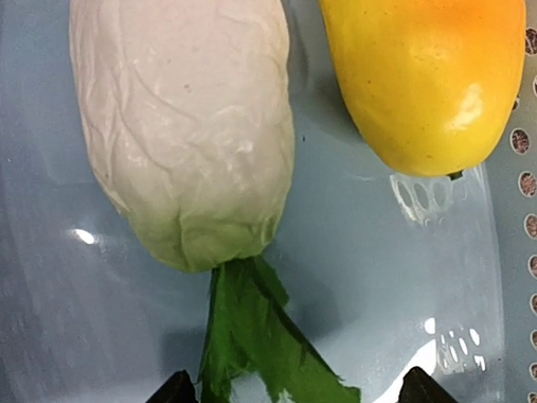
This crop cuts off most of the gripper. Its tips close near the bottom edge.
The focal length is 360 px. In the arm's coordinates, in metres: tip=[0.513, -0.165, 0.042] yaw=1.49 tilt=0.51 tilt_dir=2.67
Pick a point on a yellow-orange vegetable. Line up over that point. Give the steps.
Yellow-orange vegetable: at (422, 47)
Spot straight below the gripper: (288, 366)
Offset right in the image ≈ 0.023 m
Offset up in the image ≈ 0.085 m
Image right, in the arm's axes = (cos(yaw), sin(yaw)) = (cos(1.49), sin(1.49)) = (0.081, 0.997)
Image up, in the arm's axes = (-sin(yaw), cos(yaw)) = (-0.997, 0.081)
Move = offset right × image right + offset up × image up = 0.023 × (0.081, 0.997) + 0.085 × (-0.997, 0.081) = (-0.083, 0.030) m
Goal = tip + move = (0.513, -0.165) + (-0.083, 0.030) = (0.430, -0.135) m
Length of the move = √((-0.083)² + 0.030²) = 0.088 m
Already lined up (within 0.02 m)? 0.088 ≥ 0.02, so no
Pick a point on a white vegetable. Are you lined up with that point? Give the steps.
White vegetable: at (178, 100)
Spot straight below the gripper: (288, 366)
Offset right in the image ≈ -0.028 m
Offset up in the image ≈ 0.069 m
Image right, in the arm's axes = (cos(yaw), sin(yaw)) = (cos(1.49), sin(1.49)) = (0.081, 0.997)
Image up, in the arm's axes = (-sin(yaw), cos(yaw)) = (-0.997, 0.081)
Move = offset right × image right + offset up × image up = -0.028 × (0.081, 0.997) + 0.069 × (-0.997, 0.081) = (-0.071, -0.022) m
Goal = tip + move = (0.513, -0.165) + (-0.071, -0.022) = (0.442, -0.187) m
Length of the move = √((-0.071)² + (-0.022)²) = 0.074 m
Lined up (within 0.02 m)? 0.074 ≥ 0.02, so no
